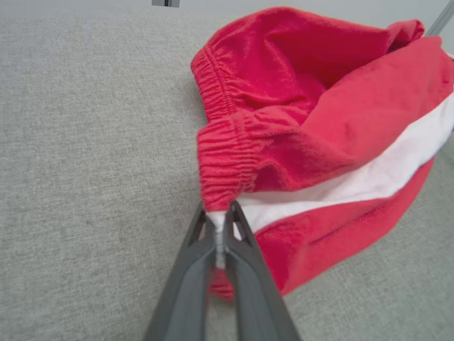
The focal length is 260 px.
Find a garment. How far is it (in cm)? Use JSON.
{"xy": [338, 122], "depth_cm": 13.9}
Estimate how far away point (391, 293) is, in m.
0.147
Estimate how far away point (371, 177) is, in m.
0.148
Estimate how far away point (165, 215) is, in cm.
13.3
